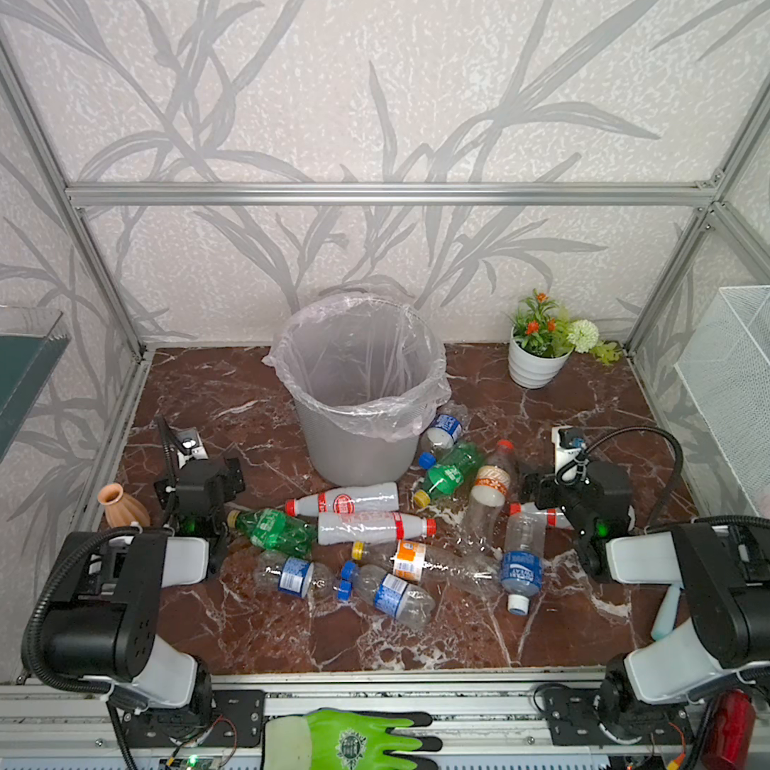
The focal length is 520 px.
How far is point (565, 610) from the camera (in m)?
0.854
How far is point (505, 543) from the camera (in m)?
0.894
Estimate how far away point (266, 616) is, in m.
0.847
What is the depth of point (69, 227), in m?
0.983
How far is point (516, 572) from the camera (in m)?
0.833
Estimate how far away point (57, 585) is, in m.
0.444
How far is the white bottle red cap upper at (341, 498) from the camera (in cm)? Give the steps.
Physical size ≈ 20.6 cm
Endpoints: (284, 502), (398, 495)
Size in the image = sqrt((398 - 284)^2 + (502 - 495)^2) = 114 px
Distance from the camera = focal length * physical size / size in the image = 520 * 20.6 / 114 = 94.0 cm
